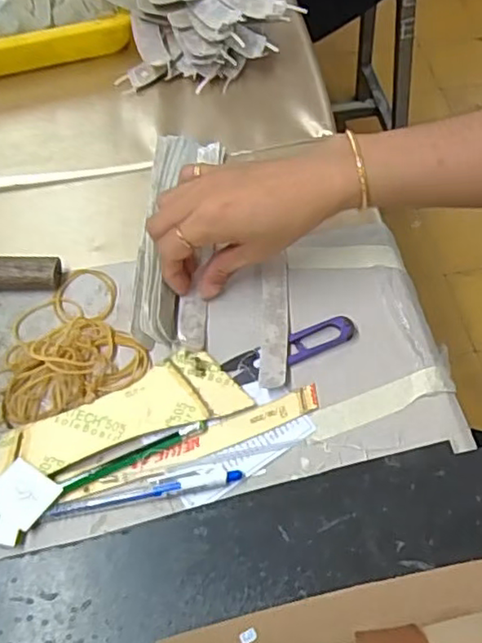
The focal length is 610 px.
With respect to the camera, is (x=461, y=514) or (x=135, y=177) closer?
(x=461, y=514)

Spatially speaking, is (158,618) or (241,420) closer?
(158,618)

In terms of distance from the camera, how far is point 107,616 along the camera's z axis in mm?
307

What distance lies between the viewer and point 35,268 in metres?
0.456

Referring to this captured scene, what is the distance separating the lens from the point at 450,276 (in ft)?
4.345

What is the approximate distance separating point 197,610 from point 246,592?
0.025m

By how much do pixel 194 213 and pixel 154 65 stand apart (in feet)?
0.803

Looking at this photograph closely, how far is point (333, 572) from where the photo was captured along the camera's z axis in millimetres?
309

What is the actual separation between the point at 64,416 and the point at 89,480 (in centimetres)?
4.7

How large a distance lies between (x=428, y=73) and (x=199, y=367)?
1.634m

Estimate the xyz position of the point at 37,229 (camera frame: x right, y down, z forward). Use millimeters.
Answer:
(-156, -71, 497)

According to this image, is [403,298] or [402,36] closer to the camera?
[403,298]

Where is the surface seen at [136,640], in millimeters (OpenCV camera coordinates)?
(-50, 154, 300)

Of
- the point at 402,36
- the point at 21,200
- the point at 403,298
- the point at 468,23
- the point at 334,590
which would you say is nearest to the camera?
the point at 334,590

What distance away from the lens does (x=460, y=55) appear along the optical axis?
1.747 m

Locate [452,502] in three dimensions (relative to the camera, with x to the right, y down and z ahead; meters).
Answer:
(0.115, 0.098, 0.322)

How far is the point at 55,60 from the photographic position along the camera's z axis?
23.66 inches

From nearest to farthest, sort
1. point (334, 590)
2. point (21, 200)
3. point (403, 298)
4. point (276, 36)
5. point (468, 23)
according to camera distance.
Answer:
1. point (334, 590)
2. point (403, 298)
3. point (21, 200)
4. point (276, 36)
5. point (468, 23)

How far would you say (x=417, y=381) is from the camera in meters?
0.406

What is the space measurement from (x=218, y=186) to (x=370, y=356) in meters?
0.153

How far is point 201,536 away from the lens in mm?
323

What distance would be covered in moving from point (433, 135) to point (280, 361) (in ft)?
0.575

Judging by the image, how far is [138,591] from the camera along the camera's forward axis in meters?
0.312
